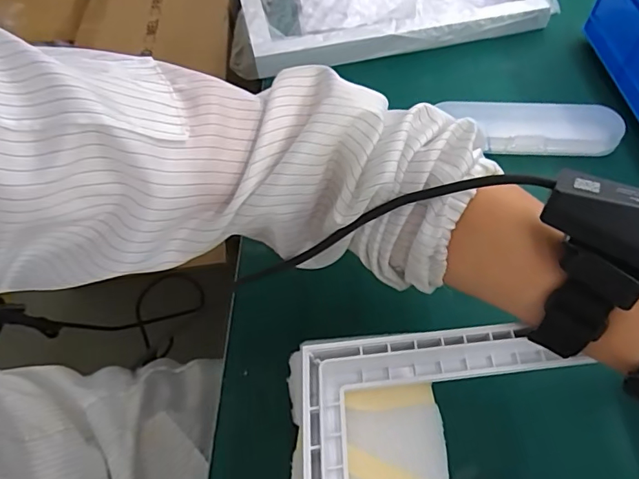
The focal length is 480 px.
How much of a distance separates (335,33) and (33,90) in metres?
0.334

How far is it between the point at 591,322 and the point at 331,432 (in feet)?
0.477

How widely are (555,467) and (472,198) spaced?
17.7cm

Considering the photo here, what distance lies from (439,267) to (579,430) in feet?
0.489

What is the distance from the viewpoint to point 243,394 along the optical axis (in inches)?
13.23

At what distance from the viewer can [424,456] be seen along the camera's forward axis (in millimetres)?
268

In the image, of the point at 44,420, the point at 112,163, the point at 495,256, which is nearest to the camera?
the point at 112,163

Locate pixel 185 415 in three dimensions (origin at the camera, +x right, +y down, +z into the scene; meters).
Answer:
(-0.117, 0.158, 0.490)

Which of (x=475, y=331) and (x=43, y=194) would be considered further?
(x=475, y=331)

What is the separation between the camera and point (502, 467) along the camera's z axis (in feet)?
0.957

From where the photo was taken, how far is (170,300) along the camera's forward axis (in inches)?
32.17

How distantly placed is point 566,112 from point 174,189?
1.144 ft

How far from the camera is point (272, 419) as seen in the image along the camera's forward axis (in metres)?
0.332

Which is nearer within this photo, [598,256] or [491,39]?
[598,256]

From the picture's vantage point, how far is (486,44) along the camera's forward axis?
48.1 cm

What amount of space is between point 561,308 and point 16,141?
237 millimetres

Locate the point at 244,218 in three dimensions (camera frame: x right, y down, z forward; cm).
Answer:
(-3.5, -1.2, 24.4)

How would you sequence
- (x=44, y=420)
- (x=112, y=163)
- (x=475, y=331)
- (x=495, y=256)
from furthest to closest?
(x=44, y=420) > (x=475, y=331) > (x=495, y=256) > (x=112, y=163)

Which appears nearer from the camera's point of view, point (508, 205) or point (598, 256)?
point (598, 256)

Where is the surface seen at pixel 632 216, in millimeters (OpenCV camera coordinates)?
(128, -9, 179)

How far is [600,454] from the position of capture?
283 mm

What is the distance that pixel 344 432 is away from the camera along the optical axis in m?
0.270

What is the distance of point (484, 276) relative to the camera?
0.238 metres
